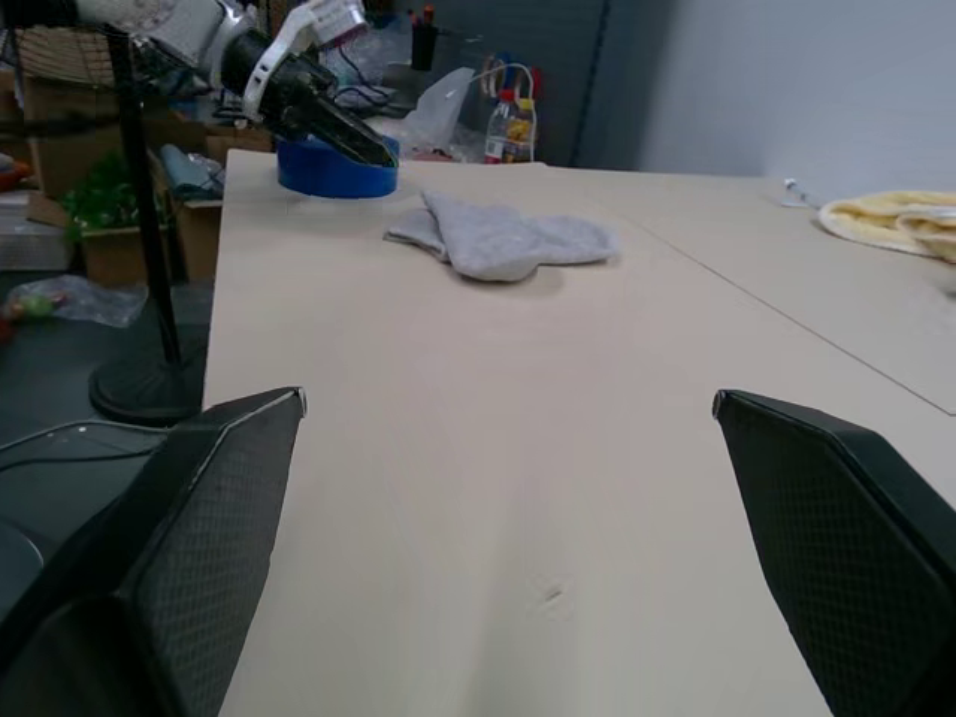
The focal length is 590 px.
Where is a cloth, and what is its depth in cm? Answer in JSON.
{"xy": [489, 242], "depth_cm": 45.2}
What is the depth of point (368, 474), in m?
0.223
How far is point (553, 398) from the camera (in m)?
0.281
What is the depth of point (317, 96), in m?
0.442
